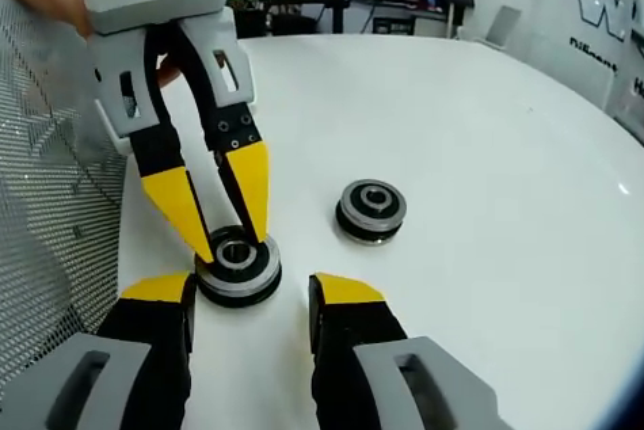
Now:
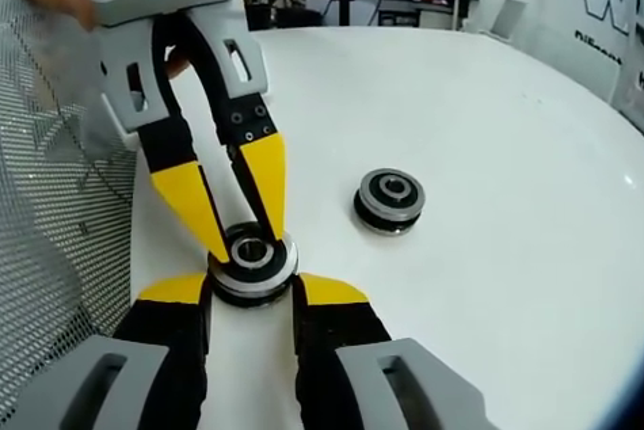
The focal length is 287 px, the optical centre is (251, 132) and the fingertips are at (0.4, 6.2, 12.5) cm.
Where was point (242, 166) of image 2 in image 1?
[227, 172]
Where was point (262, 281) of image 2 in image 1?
[245, 281]
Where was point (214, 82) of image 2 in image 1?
[203, 90]
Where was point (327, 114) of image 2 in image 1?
[313, 123]
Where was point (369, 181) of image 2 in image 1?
[350, 191]
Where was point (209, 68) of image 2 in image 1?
[199, 77]
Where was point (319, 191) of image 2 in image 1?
[302, 200]
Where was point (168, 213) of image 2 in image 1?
[157, 216]
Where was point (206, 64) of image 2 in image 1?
[196, 73]
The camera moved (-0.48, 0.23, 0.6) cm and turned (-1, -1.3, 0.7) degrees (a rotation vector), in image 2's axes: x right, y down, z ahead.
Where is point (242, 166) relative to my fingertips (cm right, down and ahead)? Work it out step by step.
Same point in image 1: (227, 172)
Lens distortion: small
Corrected for the turn = (227, 172) rotated by (1, 1.3, -0.7) degrees = (234, 167)
Shift in x = 234 − 242 = -8 px, too small to triangulate
Estimated depth ≈ 13.3 cm
Right of the camera = (x − centre x) × depth ÷ focal length = (242 − 251) × 13.3 ÷ 287 = -0.4 cm
Down from the camera = (y − centre y) × depth ÷ focal length = (166 − 132) × 13.3 ÷ 287 = 1.6 cm
From the fingertips = (right, down, depth) − fingertips = (-0.4, 1.6, 13.3) − (0.4, 6.2, 12.5) = (-0.8, -4.6, 0.8) cm
Would the fingertips close on that exact spot? no
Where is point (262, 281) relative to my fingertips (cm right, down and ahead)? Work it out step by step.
Same point in image 1: (245, 281)
Lens distortion: too large to triangulate
Estimated depth ≈ 11.3 cm
Right of the camera ≈ 0.5 cm
Down from the camera ≈ 6.5 cm
From the fingertips = (right, down, depth) − fingertips = (0.5, 6.5, 11.3) − (0.4, 6.2, 12.5) = (0.1, 0.3, -1.2) cm
Would the fingertips close on that exact spot? yes
